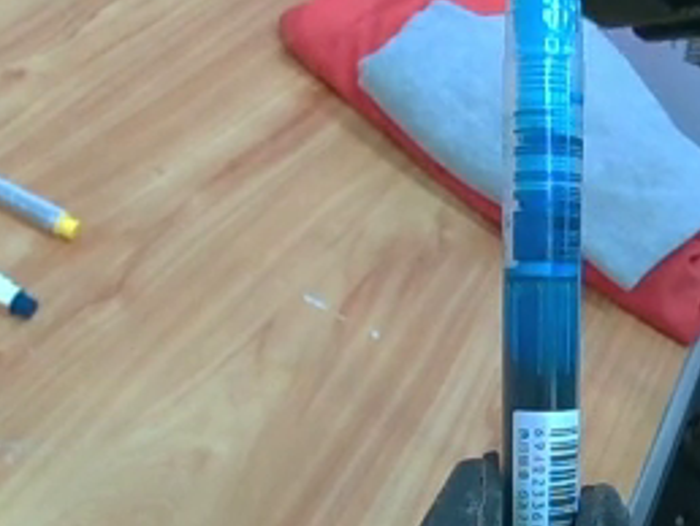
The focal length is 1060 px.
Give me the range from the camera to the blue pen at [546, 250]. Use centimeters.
Around 12.6 centimeters.
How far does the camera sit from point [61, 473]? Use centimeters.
Around 41.8 centimeters.
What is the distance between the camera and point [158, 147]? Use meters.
Around 0.567 meters.
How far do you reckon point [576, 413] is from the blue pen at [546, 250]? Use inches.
Around 0.8 inches.
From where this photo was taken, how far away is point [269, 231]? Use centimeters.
Around 54.5 centimeters.
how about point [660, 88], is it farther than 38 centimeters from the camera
Yep.
